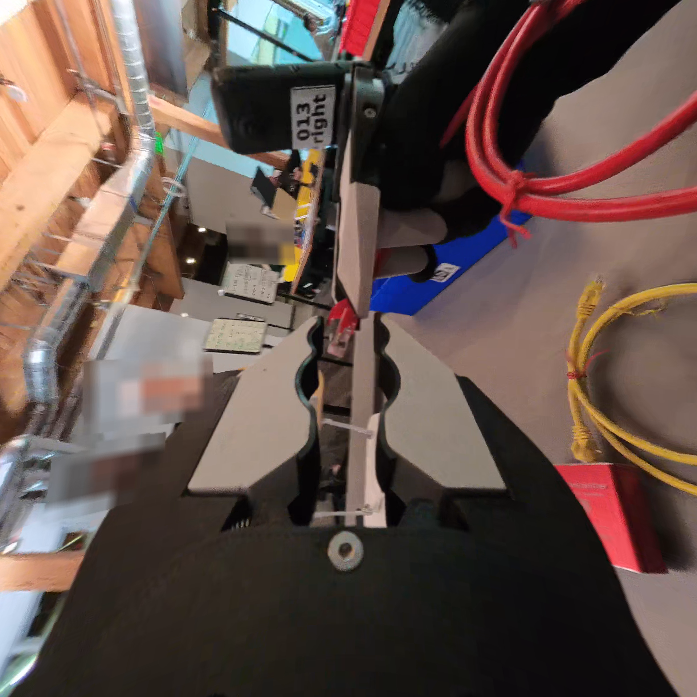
Prompt: How much distance lies between the red plug seen at x=341, y=320 and the surface at x=276, y=88, point to point, in millimetres? Use a full sentence.
Response: In the real scene, the red plug seen at x=341, y=320 and the surface at x=276, y=88 are separated by 156 mm, point to point.

Prompt: Depth of the red box seen at x=611, y=516 from the viewer, in millimetres? Use a full sentence.
Response: From where the picture was taken, the red box seen at x=611, y=516 is about 198 mm away.

Prompt: Checking: how far is the surface at x=475, y=102 from my camera right now, in millimetres? Use a full sentence.
Response: From the lens, the surface at x=475, y=102 is about 132 mm away.

Prompt: Need depth of the red plug seen at x=341, y=320 from the camera. In millimetres, please. Use a full sentence.
Response: From the viewpoint of this photo, the red plug seen at x=341, y=320 is 144 mm away.

Prompt: Work out how far the surface at x=346, y=210 is from the red box seen at x=611, y=516. In millimetres, please. Use a full sentence.
Response: In the real scene, the surface at x=346, y=210 and the red box seen at x=611, y=516 are separated by 260 mm, point to point.

Prompt: Which object, the surface at x=346, y=210 or the surface at x=357, y=42, has more distance to the camera? Use a full sentence.
Response: In terms of distance to the camera, between the surface at x=346, y=210 and the surface at x=357, y=42 the larger belongs to the surface at x=357, y=42.

